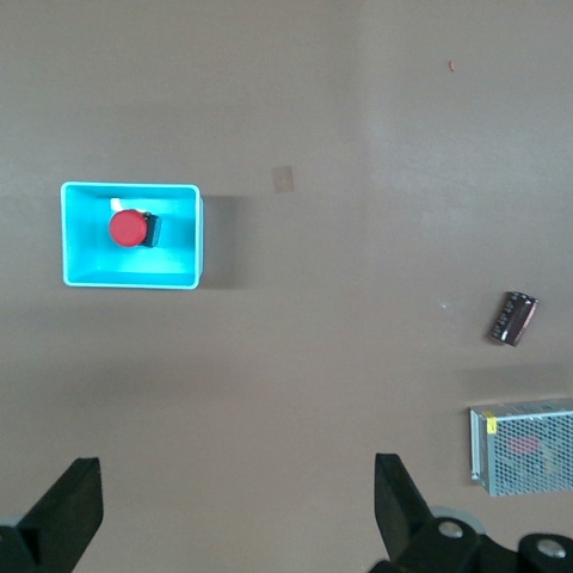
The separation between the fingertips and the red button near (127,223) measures 0.358m.
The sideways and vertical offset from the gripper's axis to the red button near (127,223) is 0.135m left and 0.104m up.
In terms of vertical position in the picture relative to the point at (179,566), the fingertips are further up.
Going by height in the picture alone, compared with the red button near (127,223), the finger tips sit lower.
